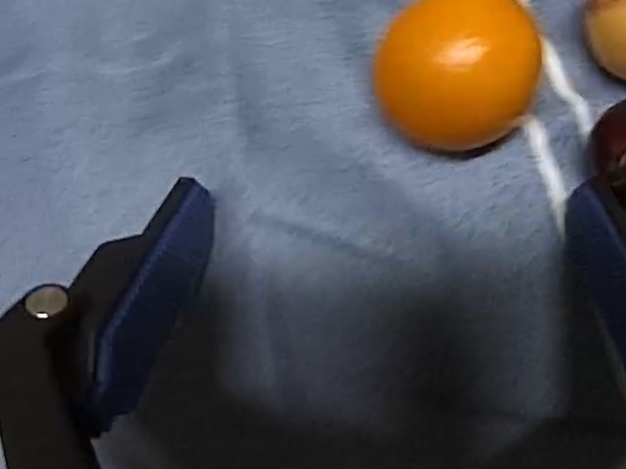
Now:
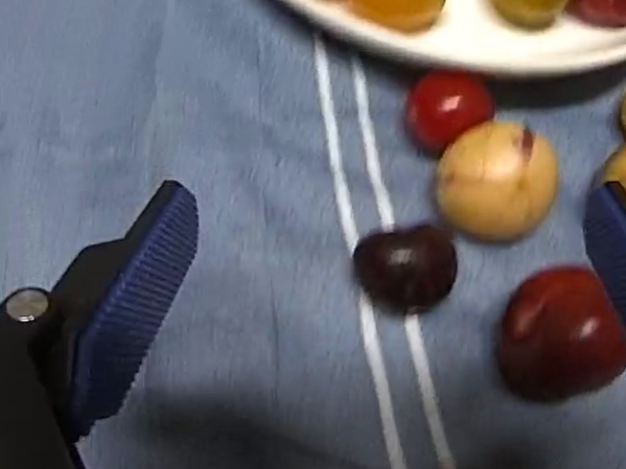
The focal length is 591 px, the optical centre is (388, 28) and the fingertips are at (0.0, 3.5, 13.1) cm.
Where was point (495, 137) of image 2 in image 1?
out of view
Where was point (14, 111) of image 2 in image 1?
[42, 34]
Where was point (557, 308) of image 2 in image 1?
out of view
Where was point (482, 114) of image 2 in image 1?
out of view
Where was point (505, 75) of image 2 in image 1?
out of view
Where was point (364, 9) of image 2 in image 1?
out of view
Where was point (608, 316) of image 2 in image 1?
out of view
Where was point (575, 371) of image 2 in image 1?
out of view
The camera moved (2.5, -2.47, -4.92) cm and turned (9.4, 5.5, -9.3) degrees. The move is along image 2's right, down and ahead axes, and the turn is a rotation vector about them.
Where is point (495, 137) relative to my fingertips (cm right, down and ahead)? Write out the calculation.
Same point in image 1: out of view, so can't triangulate
Depth ≈ 18.4 cm
Right of the camera = (x − centre x) × depth / focal length = (495 − 388) × 18.4 / 591 = 3.3 cm
Down from the camera = (y − centre y) × depth / focal length = (137 − 28) × 18.4 / 591 = 3.4 cm
Offset = (right, down, depth) − fingertips = (3.3, 3.4, 18.4) − (0.0, 3.5, 13.1) = (3.3, -0.1, 5.3) cm
Would closing now pinch that exact spot? no
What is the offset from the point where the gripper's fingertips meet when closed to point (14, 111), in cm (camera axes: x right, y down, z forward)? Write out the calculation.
Same point in image 1: (42, 34)
Lens distortion: too large to triangulate
Depth ≈ 19.3 cm
Right of the camera ≈ -14.4 cm
Down from the camera ≈ 3.2 cm
Offset = (right, down, depth) − fingertips = (-14.4, 3.2, 19.3) − (0.0, 3.5, 13.1) = (-14.4, -0.3, 6.2) cm
Would closing now pinch that exact spot? no
